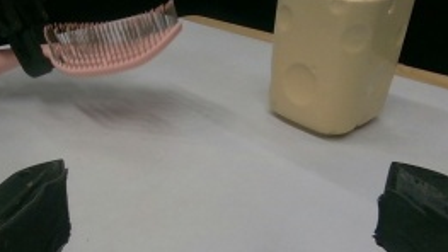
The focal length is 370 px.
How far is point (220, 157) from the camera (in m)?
0.291
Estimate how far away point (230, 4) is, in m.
1.572
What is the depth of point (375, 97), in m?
0.303
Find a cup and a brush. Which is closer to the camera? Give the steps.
Cup: pixel (339, 50), depth: about 26.4 cm
Brush: pixel (109, 40), depth: about 31.3 cm
Compare the depths: 26.4 < 31.3
Answer: cup
